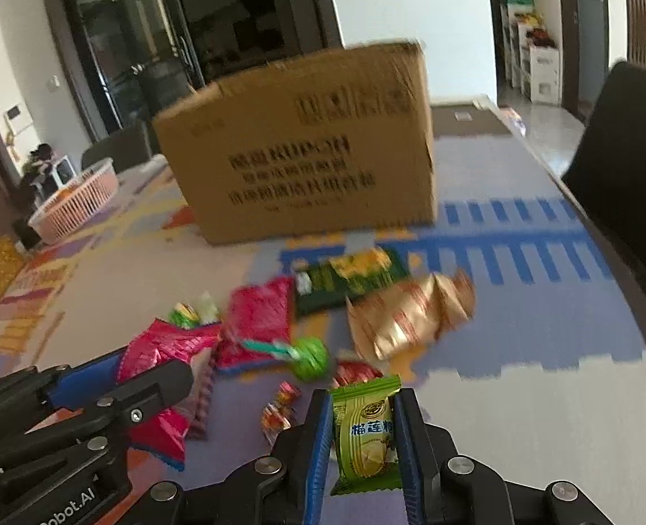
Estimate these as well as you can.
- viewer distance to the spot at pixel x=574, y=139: 1.986 metres
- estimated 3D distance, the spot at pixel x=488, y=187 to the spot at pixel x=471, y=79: 1.163 metres
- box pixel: x=301, y=153
